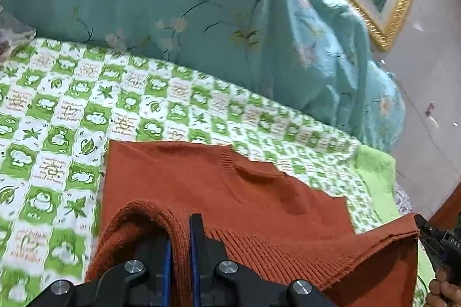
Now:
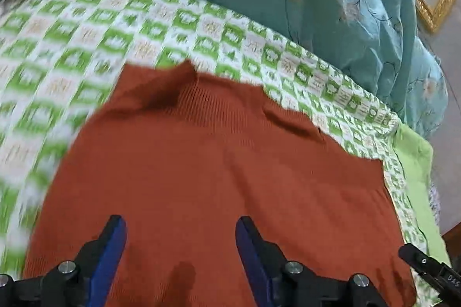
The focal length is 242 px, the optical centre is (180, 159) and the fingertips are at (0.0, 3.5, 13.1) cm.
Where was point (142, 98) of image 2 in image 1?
[131, 175]
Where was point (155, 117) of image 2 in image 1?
[146, 192]
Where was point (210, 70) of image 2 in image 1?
[183, 136]
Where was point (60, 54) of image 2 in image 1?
[46, 133]
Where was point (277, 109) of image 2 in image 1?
[246, 163]
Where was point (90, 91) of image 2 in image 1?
[81, 173]
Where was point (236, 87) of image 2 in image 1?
[209, 150]
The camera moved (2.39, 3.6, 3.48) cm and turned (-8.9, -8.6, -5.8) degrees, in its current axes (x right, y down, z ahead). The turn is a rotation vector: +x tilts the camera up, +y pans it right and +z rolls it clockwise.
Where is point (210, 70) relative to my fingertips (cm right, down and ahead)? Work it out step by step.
Same point in image 1: (183, 136)
Lens distortion: too large to triangulate
Estimated depth ~ 31.5 cm
Right of the camera ~ 4.0 cm
Down from the camera ~ -12.3 cm
Offset = (right, down, depth) - fingertips = (4.0, -12.3, 31.5) - (0.0, 3.5, 13.1) = (4.0, -15.8, 18.4) cm
Between the fingers? no
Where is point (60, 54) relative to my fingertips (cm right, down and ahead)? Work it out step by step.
Same point in image 1: (46, 133)
Lens distortion: too large to triangulate
Estimated depth ~ 24.8 cm
Right of the camera ~ -14.6 cm
Down from the camera ~ -12.7 cm
Offset = (right, down, depth) - fingertips = (-14.6, -12.7, 24.8) - (0.0, 3.5, 13.1) = (-14.6, -16.2, 11.7) cm
Between the fingers? no
